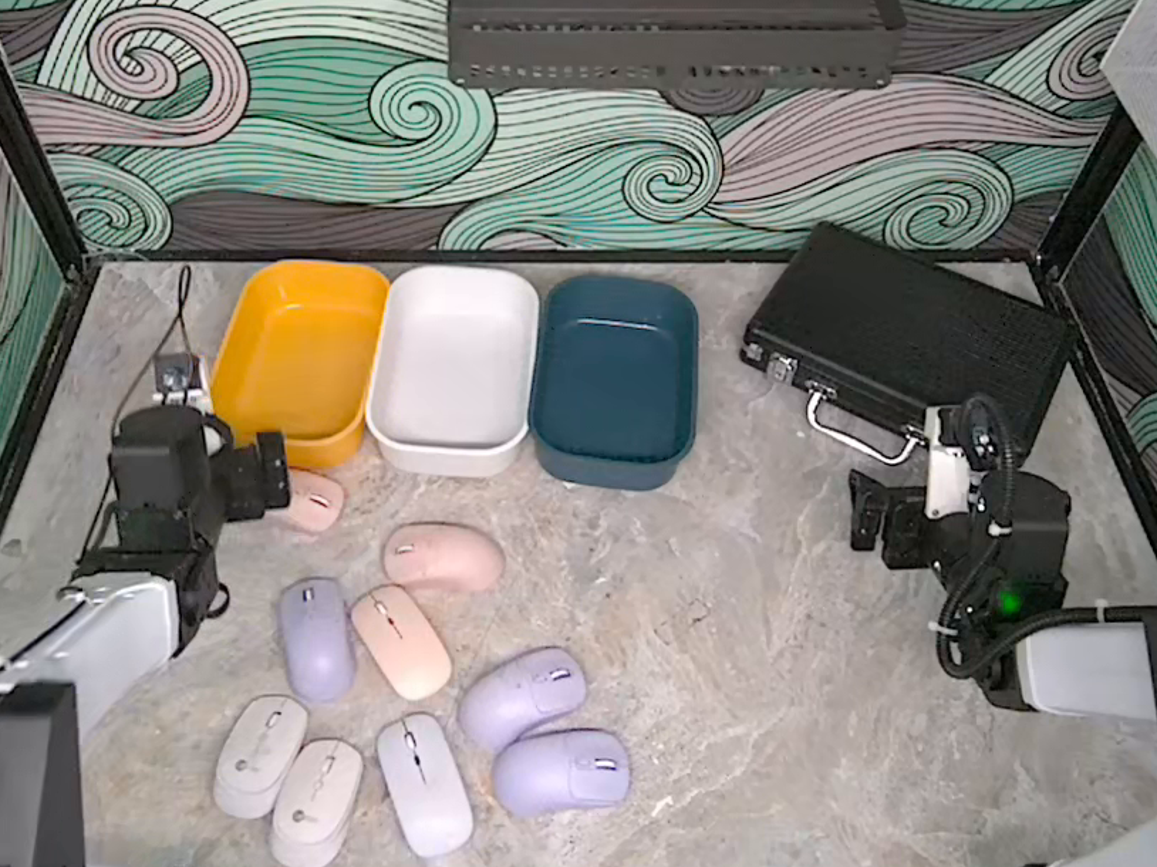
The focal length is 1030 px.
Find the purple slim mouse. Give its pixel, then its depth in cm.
(316, 616), 90.4 cm
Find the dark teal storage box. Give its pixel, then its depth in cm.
(616, 360), 112.9 cm
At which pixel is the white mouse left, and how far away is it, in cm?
(263, 734), 84.9 cm
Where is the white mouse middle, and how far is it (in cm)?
(321, 785), 82.6 cm
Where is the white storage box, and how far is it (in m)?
(451, 395), 1.107 m
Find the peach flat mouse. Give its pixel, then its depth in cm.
(395, 631), 90.6 cm
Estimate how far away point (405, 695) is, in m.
0.89
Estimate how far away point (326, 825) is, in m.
0.81
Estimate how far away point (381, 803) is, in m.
0.84
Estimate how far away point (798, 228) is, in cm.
124.1
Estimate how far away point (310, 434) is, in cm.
100.7
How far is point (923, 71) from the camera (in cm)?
108.8
